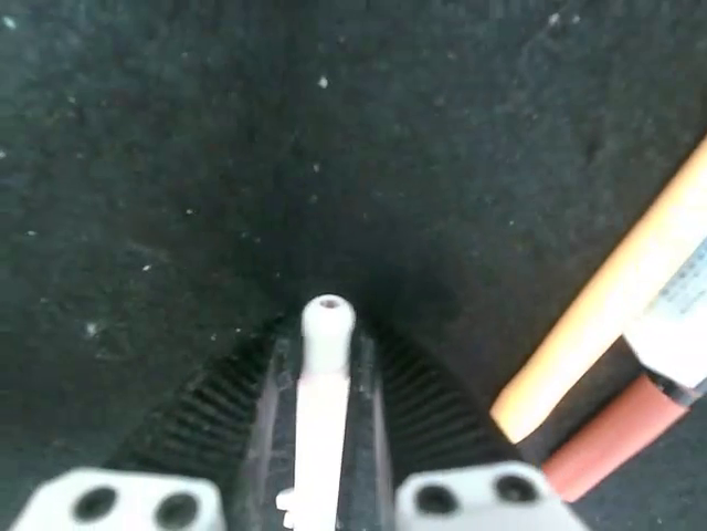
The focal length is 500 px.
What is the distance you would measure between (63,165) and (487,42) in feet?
0.28

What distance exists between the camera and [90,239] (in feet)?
0.36

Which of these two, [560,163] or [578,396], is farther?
[578,396]

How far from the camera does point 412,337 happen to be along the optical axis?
0.12m

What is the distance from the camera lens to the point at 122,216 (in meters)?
0.10

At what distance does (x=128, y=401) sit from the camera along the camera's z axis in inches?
5.25

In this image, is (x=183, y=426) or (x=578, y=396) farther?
(x=578, y=396)

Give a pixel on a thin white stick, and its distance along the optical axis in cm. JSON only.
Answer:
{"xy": [327, 321], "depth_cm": 11.6}

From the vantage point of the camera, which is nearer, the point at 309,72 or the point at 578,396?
the point at 309,72

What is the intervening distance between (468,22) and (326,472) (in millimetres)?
115

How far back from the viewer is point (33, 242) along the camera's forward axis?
11.0 cm

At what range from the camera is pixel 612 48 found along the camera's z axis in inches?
3.39

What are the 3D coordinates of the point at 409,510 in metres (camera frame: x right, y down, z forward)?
(0.009, 0.037, 0.074)

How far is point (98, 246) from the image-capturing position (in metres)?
0.11

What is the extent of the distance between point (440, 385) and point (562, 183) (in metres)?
0.05

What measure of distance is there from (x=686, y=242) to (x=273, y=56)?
3.49 inches

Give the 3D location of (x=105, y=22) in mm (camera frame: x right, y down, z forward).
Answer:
(-43, -42, 89)

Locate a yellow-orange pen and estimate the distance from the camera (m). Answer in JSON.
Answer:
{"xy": [618, 300], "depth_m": 0.110}

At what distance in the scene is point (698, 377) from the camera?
4.78 inches

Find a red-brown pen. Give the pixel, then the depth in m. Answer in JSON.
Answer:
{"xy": [618, 441], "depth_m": 0.131}
